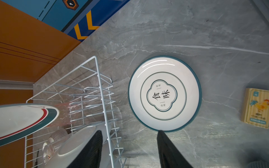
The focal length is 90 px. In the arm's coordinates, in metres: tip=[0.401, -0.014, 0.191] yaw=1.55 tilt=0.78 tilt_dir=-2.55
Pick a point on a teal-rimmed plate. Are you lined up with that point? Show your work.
Teal-rimmed plate: pixel (164, 94)
Where the gripper would land if lowered vertically: (162, 111)
Gap right in the picture ≈ 0.008 m
Gap up in the picture ≈ 0.040 m
Picture right, in the arm's axes = (cos(yaw), sin(yaw)) = (cos(1.55), sin(1.55)) = (0.021, 1.000)
Picture up, in the arm's axes = (-sin(yaw), cos(yaw)) = (-1.000, 0.021)
Move = gap right * picture right + gap up * picture up = 0.008 * (0.021, 1.000) + 0.040 * (-1.000, 0.021) = (-0.040, 0.009) m
New position = tip + move = (0.401, -0.014) + (-0.040, 0.009) = (0.361, -0.005) m
Length of the move = sqrt((-0.040)^2 + 0.009^2) = 0.041 m
Lined up (within 0.02 m)? 0.041 >= 0.02, so no
